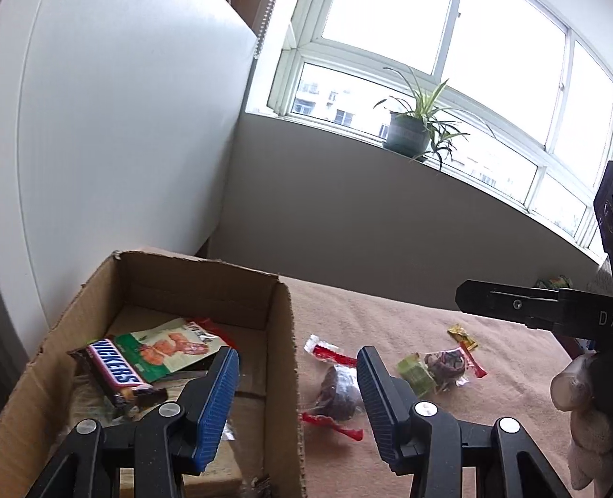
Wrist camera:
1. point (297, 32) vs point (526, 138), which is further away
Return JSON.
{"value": "point (526, 138)"}
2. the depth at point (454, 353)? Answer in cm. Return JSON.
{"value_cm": 28.2}
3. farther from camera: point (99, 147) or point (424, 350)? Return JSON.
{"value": "point (424, 350)"}
